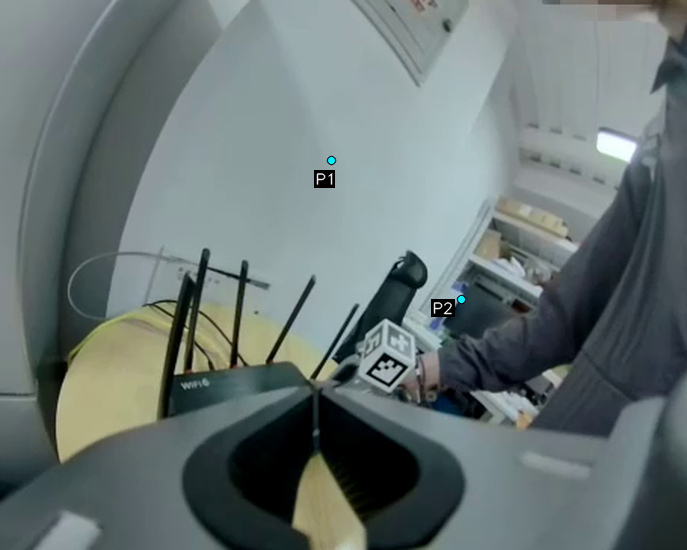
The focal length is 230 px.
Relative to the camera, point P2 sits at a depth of 1.54 m.
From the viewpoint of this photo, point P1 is 0.56 m away.
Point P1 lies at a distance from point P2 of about 1.38 m.
